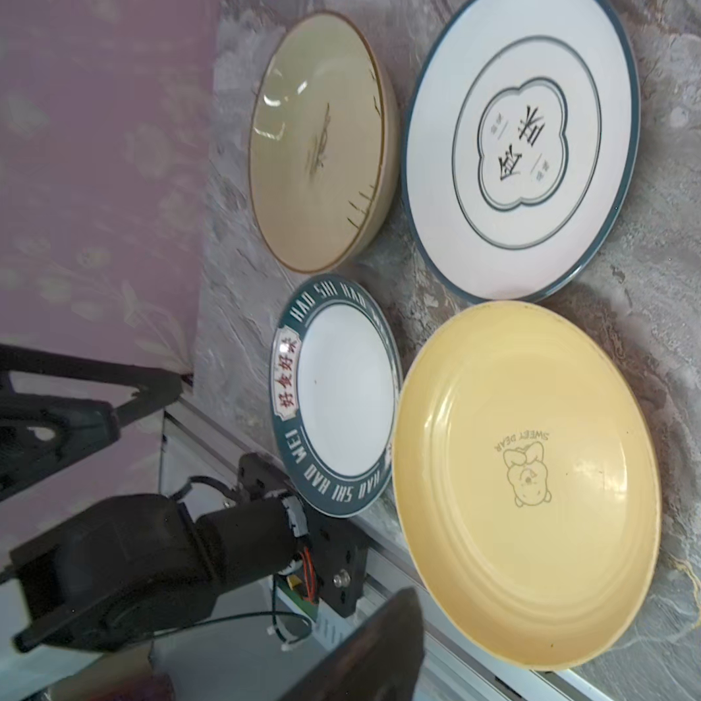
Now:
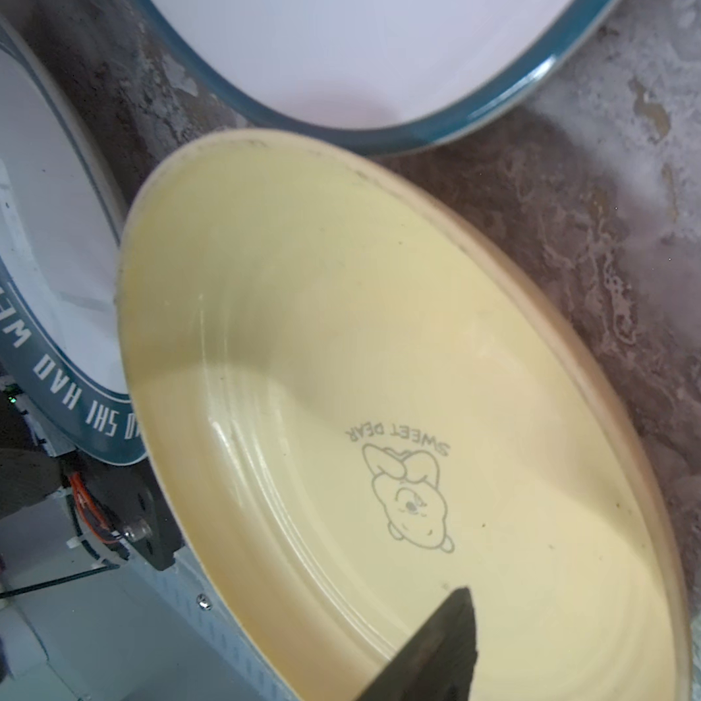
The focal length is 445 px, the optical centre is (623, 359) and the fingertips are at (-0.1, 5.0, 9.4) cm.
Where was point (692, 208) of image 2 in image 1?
[636, 301]
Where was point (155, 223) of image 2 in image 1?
[432, 351]
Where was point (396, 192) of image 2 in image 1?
[537, 310]
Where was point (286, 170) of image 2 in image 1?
[497, 313]
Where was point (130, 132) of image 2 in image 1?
[398, 329]
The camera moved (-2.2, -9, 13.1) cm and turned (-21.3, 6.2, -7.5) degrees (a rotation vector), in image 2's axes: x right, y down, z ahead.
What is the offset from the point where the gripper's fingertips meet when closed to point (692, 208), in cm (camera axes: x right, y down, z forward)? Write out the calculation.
Same point in image 1: (636, 301)
Lens distortion: small
Corrected for the turn = (636, 301) rotated by (21.3, -6.2, 7.5) degrees = (606, 114)
Shift in y = 114 - 208 = -94 px
Pixels from centre = 114 - 359 = -245 px
Depth = (focal length × move down - pixels from centre × move ahead) / shift = (445 × (-9) - (-245) × 13.1) / (-94) = (-4005 - (-3209.5)) / (-94) = -795.5 / (-94) = 8.5 cm
Right of the camera ≈ 1.3 cm
Down from the camera ≈ -2.7 cm
Offset = (right, down, depth) - fingertips = (1.3, -2.7, 8.5) - (-0.1, 5.0, 9.4) = (1.4, -7.7, -0.9) cm
Between the fingers? no
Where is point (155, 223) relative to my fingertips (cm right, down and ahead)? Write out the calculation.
Same point in image 1: (432, 351)
Lens distortion: small
Corrected for the turn = (432, 351) rotated by (21.3, -6.2, 7.5) degrees = (365, 137)
Shift in x = 365 - 155 = 210 px
Pixels from centre = 365 - 623 = -258 px
Depth = (focal length × move right - pixels from centre × move ahead) / shift = (445 × (-2.2) - (-258) × 13.1) / 210 = (-979 - (-3379.8)) / 210 = 2400.8 / 210 = 11.4 cm
Right of the camera ≈ -12.0 cm
Down from the camera ≈ -3.3 cm
Offset = (right, down, depth) - fingertips = (-12.0, -3.3, 11.4) - (-0.1, 5.0, 9.4) = (-11.9, -8.3, 2.0) cm
Between the fingers? no
